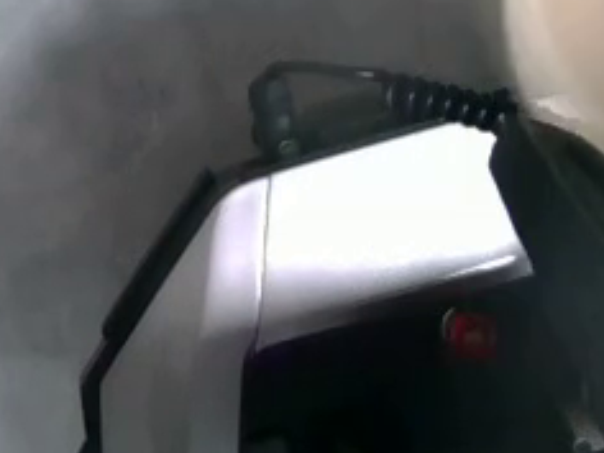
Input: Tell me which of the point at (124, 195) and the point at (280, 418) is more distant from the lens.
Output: In terms of distance to the camera, between the point at (124, 195) and the point at (280, 418) the larger belongs to the point at (124, 195).
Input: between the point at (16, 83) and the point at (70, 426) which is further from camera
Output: From the camera's viewpoint, the farther of the point at (16, 83) and the point at (70, 426) is the point at (70, 426).
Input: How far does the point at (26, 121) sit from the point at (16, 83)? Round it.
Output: The point at (16, 83) and the point at (26, 121) are 3 centimeters apart.
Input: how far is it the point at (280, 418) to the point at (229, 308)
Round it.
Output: The direct distance between the point at (280, 418) and the point at (229, 308) works out to 8 centimeters.
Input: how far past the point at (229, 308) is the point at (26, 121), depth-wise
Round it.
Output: From the viewpoint, the point at (26, 121) is farther than the point at (229, 308) by approximately 17 centimeters.
